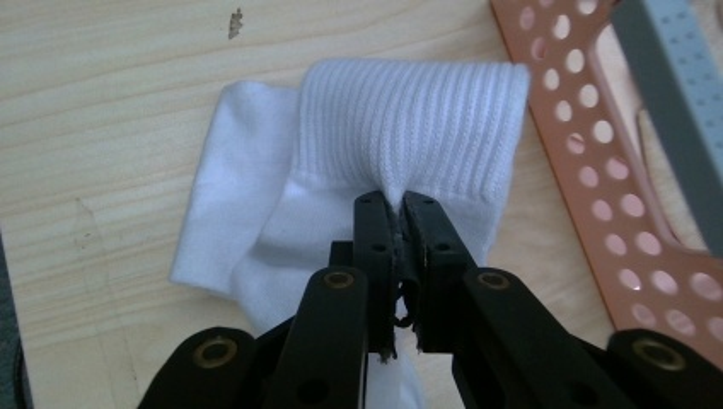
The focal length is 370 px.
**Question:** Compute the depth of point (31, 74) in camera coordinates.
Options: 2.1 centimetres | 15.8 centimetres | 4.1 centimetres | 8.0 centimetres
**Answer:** 15.8 centimetres

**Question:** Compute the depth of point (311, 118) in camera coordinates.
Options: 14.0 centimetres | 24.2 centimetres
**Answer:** 14.0 centimetres

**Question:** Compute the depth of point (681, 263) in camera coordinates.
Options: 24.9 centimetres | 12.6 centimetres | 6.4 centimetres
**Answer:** 12.6 centimetres

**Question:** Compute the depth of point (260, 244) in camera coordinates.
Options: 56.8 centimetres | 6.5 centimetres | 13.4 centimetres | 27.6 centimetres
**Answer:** 13.4 centimetres

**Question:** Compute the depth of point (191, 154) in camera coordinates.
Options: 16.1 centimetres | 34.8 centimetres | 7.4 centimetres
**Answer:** 16.1 centimetres

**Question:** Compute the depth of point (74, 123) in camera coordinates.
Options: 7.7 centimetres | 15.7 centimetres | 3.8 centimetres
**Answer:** 15.7 centimetres

